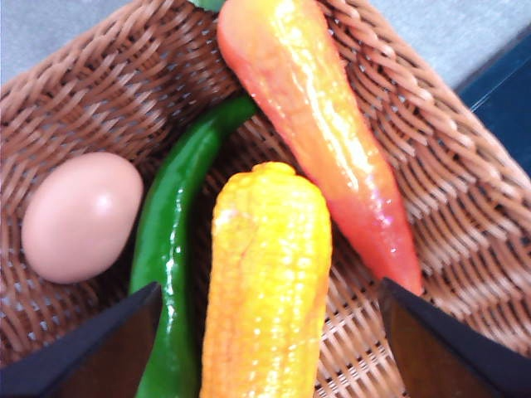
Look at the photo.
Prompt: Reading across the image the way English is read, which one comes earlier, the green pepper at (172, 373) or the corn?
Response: The green pepper.

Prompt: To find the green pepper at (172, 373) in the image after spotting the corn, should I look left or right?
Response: Left.

